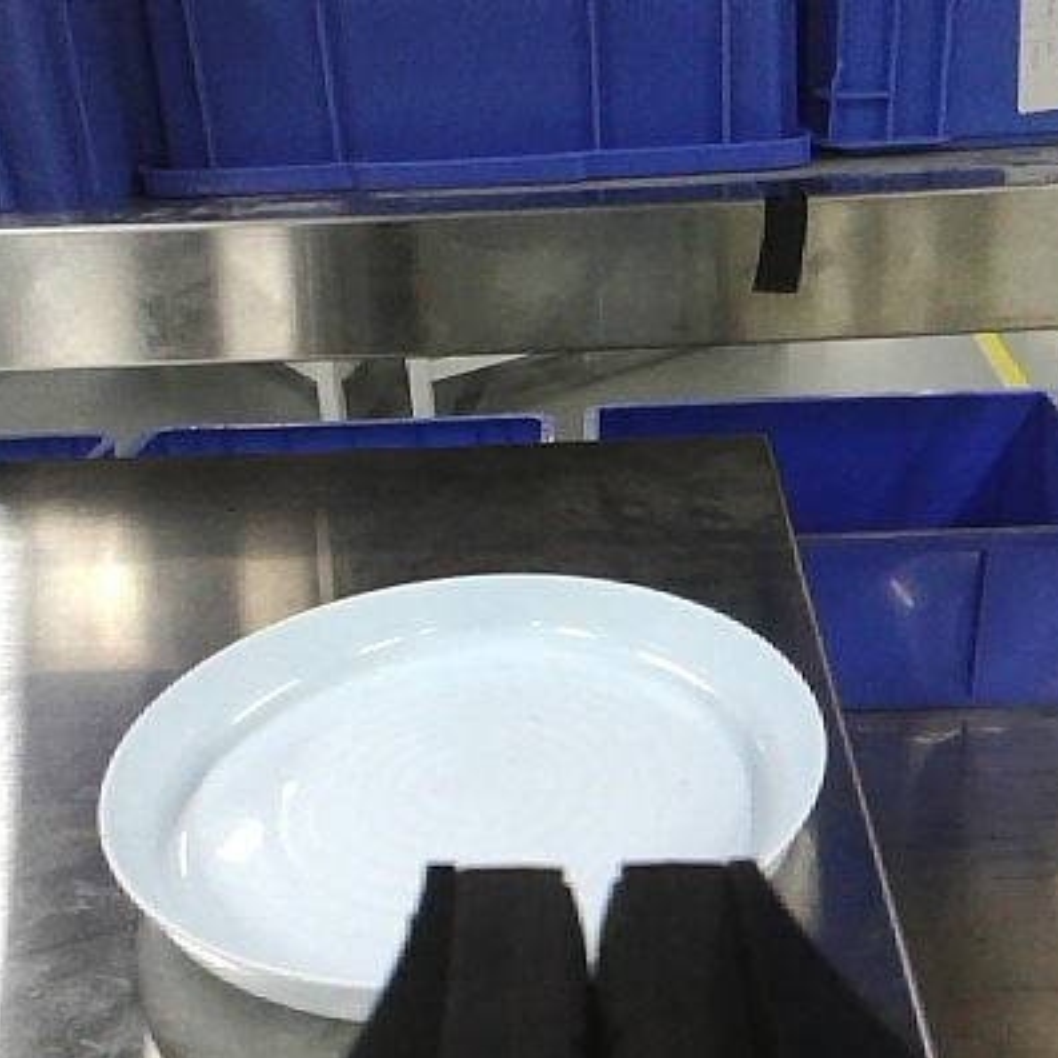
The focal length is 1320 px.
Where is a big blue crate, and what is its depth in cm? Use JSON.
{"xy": [286, 94], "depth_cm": 67.4}
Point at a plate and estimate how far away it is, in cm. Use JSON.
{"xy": [590, 726], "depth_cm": 38.7}
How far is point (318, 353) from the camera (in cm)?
56.6
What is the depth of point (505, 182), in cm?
67.3
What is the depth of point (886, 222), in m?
0.530
